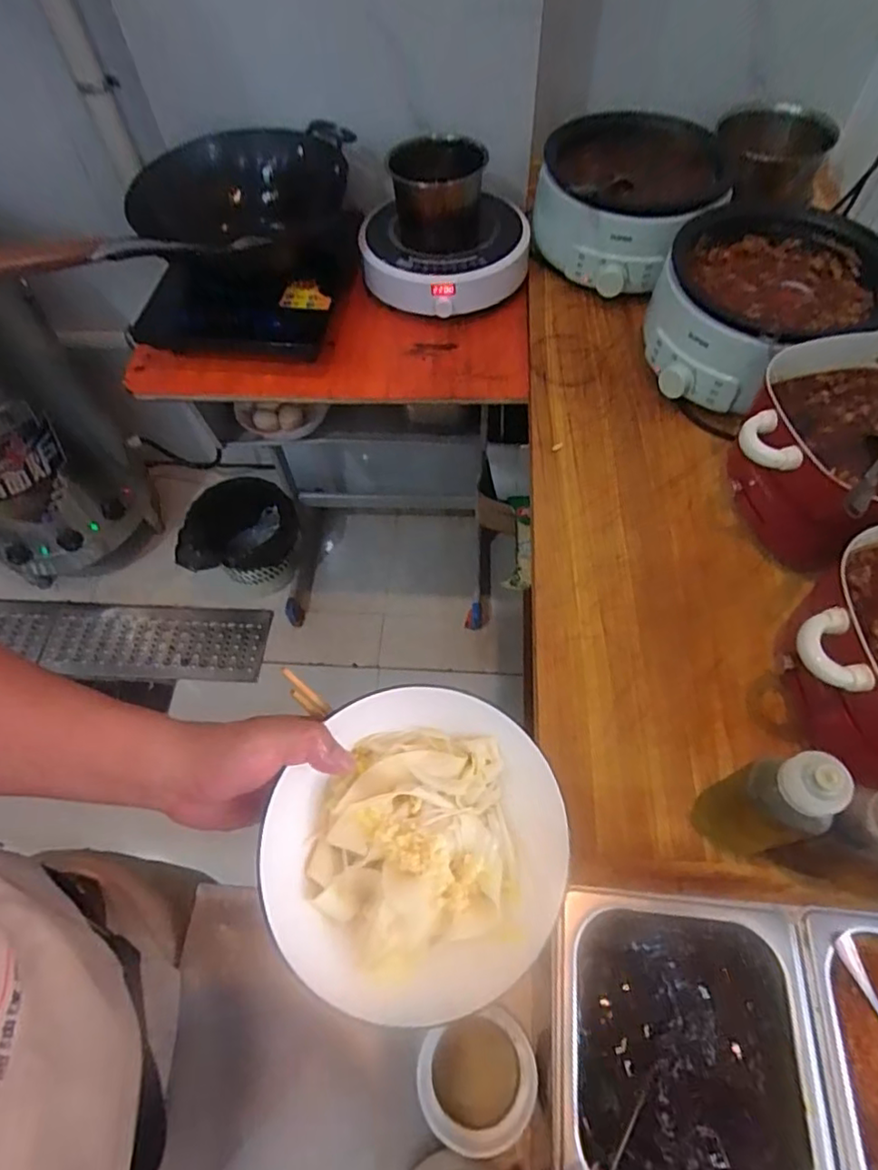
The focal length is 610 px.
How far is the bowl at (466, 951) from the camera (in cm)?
40.1
